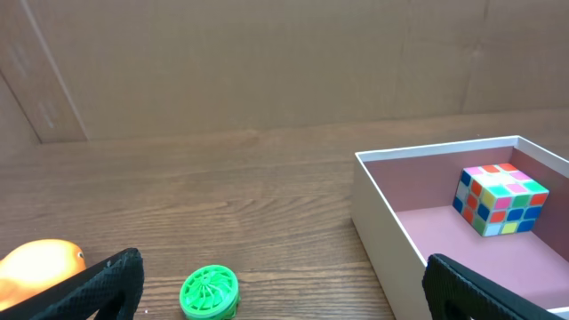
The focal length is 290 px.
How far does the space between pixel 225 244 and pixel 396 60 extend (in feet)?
1.491

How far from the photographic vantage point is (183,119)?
58.8 cm

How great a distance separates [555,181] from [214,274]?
1.120ft

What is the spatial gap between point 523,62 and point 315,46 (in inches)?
16.21

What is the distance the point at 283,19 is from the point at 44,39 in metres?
0.421

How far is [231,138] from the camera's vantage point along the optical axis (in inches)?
22.58

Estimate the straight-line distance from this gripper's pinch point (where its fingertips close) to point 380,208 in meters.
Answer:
0.176

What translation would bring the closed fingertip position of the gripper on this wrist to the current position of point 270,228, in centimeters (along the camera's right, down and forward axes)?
(-1.7, 4.7, 25.3)

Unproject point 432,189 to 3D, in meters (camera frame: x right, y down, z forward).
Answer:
(0.174, 0.034, 0.339)

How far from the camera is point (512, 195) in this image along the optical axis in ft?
0.935

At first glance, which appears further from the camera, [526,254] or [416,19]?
[416,19]

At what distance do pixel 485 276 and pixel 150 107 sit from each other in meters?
0.590

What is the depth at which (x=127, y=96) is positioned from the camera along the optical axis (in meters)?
0.559

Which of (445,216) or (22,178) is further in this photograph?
(22,178)

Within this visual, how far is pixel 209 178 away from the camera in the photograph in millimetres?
451

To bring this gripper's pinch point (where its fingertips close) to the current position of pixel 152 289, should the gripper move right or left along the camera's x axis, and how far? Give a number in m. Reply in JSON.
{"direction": "left", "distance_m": 0.130}

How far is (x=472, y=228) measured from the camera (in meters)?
0.325

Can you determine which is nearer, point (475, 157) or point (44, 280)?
point (44, 280)

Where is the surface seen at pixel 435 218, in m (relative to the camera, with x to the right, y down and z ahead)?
(0.179, 0.068, 0.343)

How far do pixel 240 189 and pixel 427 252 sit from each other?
0.824 ft

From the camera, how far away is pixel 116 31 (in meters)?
0.500

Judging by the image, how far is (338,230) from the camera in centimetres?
33.7

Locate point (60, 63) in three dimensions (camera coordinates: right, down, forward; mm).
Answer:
(-414, -179, 524)

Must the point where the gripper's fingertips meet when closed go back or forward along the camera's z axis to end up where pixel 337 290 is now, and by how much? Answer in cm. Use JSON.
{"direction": "forward", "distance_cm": 17.5}

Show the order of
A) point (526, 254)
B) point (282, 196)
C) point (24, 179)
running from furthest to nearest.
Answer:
point (24, 179), point (282, 196), point (526, 254)

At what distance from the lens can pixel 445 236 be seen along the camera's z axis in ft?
1.042

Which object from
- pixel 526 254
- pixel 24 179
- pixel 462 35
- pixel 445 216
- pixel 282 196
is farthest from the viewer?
pixel 462 35
